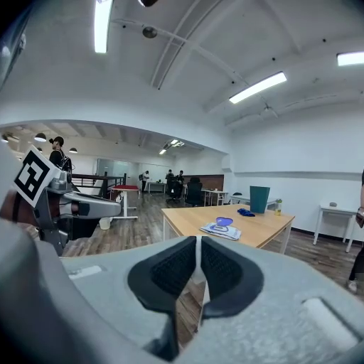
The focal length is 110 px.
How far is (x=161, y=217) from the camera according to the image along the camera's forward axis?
113.34 inches

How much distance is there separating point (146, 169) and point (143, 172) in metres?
0.26

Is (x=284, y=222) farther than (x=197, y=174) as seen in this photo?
No

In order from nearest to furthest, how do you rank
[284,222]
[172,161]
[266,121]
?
[284,222]
[266,121]
[172,161]

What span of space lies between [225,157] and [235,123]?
1255 millimetres

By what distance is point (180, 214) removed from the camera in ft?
2.85

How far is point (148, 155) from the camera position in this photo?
614.3 cm

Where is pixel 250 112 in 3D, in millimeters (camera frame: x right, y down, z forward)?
(1918, -2053, 2397)

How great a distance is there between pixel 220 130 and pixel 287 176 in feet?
8.20

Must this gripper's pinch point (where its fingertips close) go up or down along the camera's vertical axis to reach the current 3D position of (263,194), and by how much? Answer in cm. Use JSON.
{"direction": "down", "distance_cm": 7.6}

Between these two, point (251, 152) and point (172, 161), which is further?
point (172, 161)

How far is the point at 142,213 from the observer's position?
300.9 cm

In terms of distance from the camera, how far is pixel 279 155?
203.1 centimetres

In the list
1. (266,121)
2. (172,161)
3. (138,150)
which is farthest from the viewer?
(172,161)

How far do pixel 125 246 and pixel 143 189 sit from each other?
4.95m

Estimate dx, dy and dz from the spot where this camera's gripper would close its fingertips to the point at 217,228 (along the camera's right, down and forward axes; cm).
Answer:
(17.5, 20.4, 43.2)

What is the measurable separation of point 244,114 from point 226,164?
1780 mm

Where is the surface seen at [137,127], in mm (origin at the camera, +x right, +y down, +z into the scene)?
(-1022, -1201, 2234)

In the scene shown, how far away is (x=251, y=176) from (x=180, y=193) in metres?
2.93

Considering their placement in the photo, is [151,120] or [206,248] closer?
[206,248]

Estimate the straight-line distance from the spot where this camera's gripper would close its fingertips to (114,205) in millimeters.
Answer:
149

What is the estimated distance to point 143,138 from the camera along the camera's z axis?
17.502ft

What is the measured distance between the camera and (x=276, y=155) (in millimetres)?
2101

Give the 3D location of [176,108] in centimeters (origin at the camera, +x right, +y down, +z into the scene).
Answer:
(-19.8, -195.5, 256.6)

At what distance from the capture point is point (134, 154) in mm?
5855

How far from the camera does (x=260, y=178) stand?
2582 millimetres

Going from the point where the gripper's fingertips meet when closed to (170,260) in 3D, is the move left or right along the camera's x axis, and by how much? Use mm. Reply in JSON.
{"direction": "left", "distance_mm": 21}
